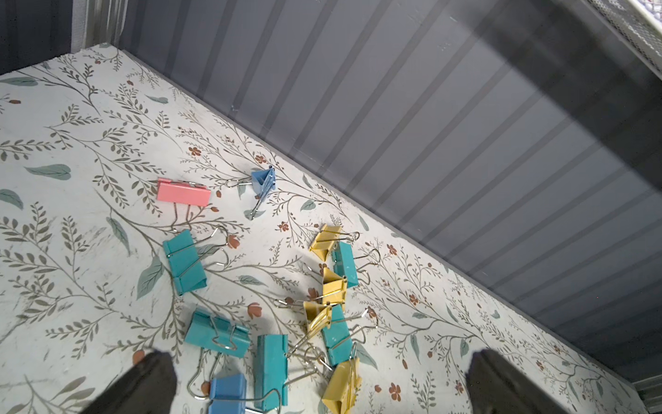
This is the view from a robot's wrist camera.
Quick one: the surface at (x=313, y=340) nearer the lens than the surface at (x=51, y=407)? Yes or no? No.
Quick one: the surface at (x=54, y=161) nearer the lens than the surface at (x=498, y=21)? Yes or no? Yes.
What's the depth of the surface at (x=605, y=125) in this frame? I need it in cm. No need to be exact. 43 centimeters.
